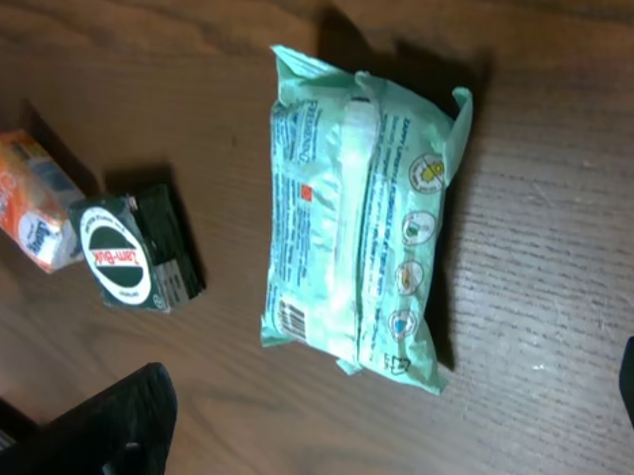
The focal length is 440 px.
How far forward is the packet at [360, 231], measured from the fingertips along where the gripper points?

The packet at [360, 231] is 2.3 in ahead.

